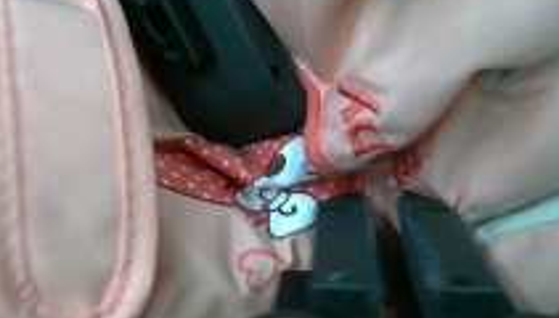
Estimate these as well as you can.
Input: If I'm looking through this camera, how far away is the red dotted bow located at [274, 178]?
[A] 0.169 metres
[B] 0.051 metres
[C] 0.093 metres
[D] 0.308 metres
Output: [C]
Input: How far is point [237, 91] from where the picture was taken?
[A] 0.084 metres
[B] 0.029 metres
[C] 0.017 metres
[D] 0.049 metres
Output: [A]
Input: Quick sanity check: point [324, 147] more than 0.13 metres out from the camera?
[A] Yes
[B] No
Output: [B]
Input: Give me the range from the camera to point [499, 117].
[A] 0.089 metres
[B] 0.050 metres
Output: [A]
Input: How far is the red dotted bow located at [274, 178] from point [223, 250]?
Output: 0.014 metres
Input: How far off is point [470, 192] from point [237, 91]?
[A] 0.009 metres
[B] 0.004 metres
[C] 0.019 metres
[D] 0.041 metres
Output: [D]
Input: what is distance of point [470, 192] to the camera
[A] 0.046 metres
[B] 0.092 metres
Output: [B]
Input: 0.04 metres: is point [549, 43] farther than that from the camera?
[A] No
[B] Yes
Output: [B]
